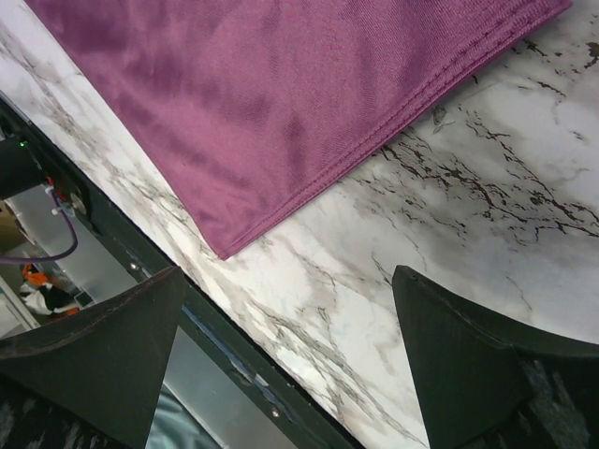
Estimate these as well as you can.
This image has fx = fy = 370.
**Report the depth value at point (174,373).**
676 millimeters

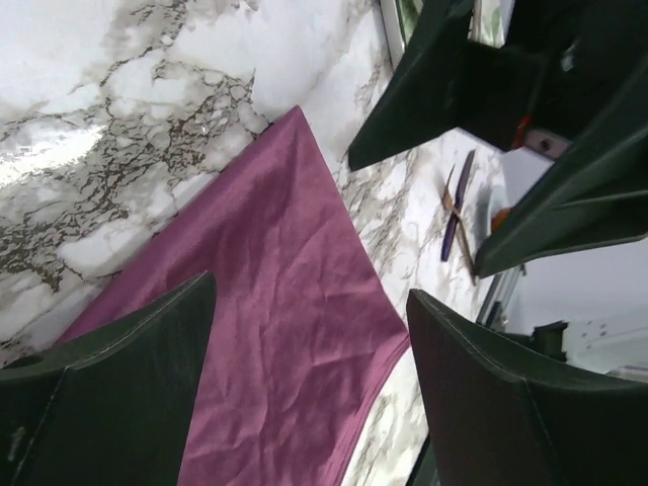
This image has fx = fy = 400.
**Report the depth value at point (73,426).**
66 millimeters

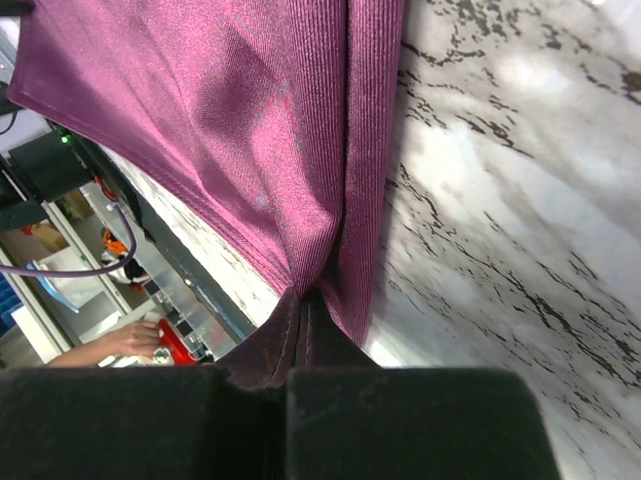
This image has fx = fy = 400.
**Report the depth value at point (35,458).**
30 millimeters

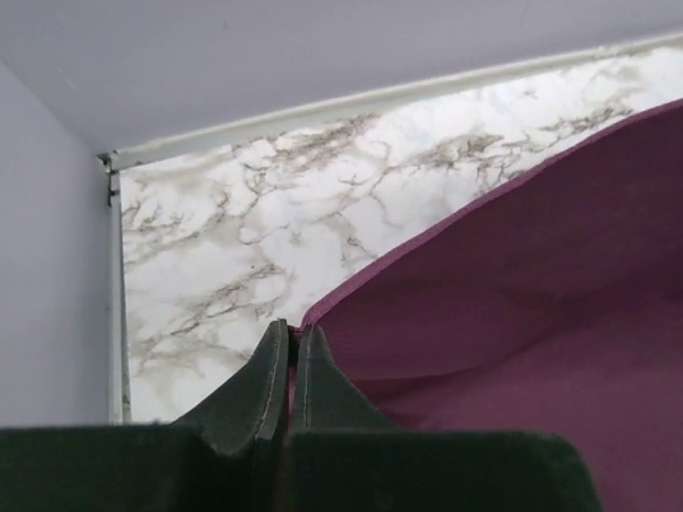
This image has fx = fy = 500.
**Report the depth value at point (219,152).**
580 millimeters

